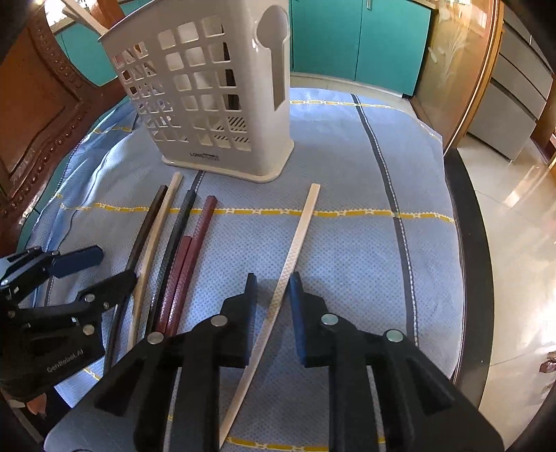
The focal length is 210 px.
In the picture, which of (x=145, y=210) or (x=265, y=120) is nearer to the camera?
(x=265, y=120)

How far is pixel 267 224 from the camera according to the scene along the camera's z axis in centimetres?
15.1

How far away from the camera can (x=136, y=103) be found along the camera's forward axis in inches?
5.28

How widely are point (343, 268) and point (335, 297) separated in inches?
0.78

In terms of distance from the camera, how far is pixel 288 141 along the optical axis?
18.1 centimetres

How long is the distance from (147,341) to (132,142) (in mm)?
259

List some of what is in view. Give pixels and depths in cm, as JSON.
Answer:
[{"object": "blue cloth", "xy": [348, 243], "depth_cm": 13.6}, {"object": "lone cream chopstick", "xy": [278, 289], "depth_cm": 12.5}]

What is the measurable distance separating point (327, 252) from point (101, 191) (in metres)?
0.244

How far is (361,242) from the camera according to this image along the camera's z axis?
5.31 inches

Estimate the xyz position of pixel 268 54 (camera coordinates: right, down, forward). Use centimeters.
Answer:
(-0.4, -9.7, 9.3)

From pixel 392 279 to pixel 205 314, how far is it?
0.393 feet

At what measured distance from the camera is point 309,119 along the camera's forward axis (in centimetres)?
21.2

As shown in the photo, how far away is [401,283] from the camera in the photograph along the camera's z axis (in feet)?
0.380

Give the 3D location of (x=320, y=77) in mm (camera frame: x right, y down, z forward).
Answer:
(312, -1012, 1180)

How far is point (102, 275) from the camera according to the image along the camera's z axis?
0.445 feet

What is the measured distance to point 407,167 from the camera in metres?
0.165

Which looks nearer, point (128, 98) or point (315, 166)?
point (315, 166)
